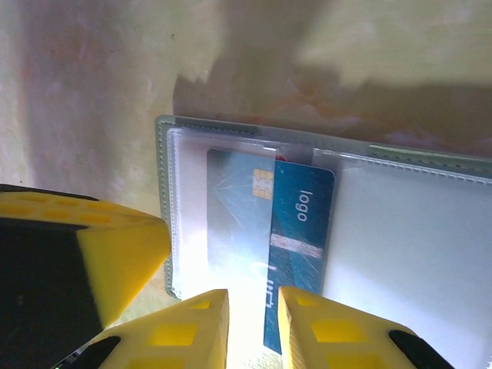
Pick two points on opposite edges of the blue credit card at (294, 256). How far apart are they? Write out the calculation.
Physical span ≈ 2.2 cm
Edge pixels: (268, 255), (323, 258)
Apparent span = √((323 − 268)² + (258 − 255)²) = 55 px
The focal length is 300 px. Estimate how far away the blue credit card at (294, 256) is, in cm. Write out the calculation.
Depth = focal length × physical span / apparent span = 300 × 2.2 / 55 = 12.0 cm
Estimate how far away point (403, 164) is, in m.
0.086
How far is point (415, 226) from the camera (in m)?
0.088
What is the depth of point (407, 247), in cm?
9.0
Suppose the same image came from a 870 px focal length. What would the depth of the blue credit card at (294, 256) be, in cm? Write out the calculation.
Depth = focal length × physical span / apparent span = 870 × 2.2 / 55 = 34.8 cm
